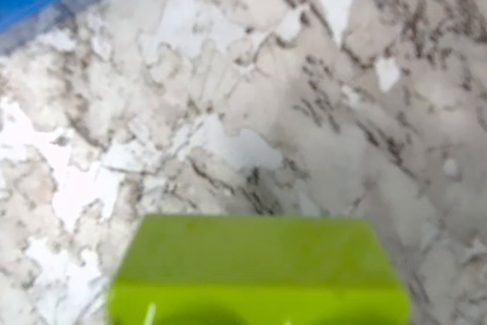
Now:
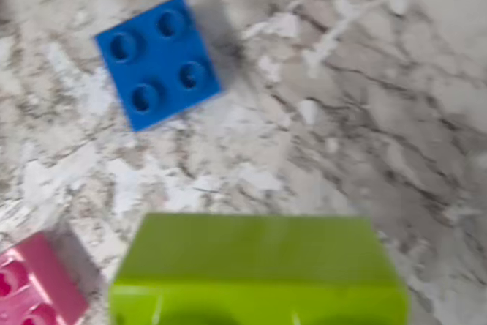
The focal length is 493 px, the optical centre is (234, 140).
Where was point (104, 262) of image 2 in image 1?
out of view
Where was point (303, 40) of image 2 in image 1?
out of view
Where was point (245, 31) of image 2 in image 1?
out of view
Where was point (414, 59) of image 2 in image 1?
out of view
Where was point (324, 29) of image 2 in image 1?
out of view
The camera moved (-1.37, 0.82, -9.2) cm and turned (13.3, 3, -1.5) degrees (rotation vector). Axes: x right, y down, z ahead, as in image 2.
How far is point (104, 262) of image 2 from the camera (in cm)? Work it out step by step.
In image 1: out of view, so can't triangulate
Depth ≈ 17.7 cm
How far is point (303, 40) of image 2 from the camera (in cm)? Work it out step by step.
In image 1: out of view, so can't triangulate
Depth ≈ 17.4 cm
